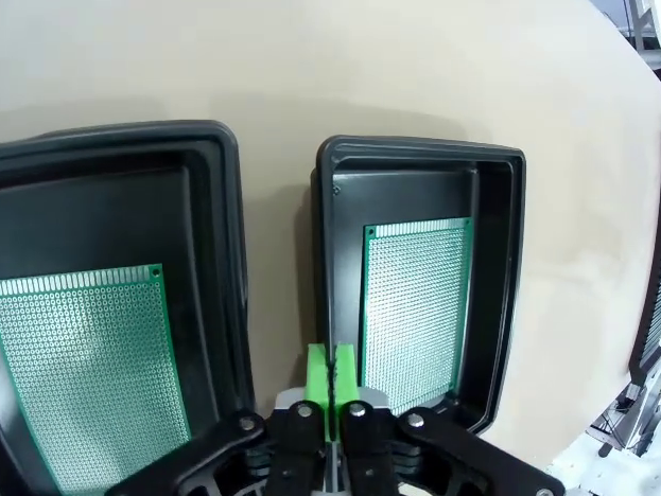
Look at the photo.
camera range to the surface at x=558, y=109 (centimetres) ... 26.7
distance the surface at x=381, y=111 to the surface at x=558, y=109 (centimetres) ... 19.1
the surface at x=586, y=296 depth estimate (centimetres) ... 34.8
depth order the surface at x=381, y=111 vs the surface at x=551, y=339 - farther ... surface at x=551, y=339
distance from camera to the surface at x=195, y=244 (centimetres) ... 14.7
the surface at x=508, y=310 distance to camera (centimetres) ... 20.1
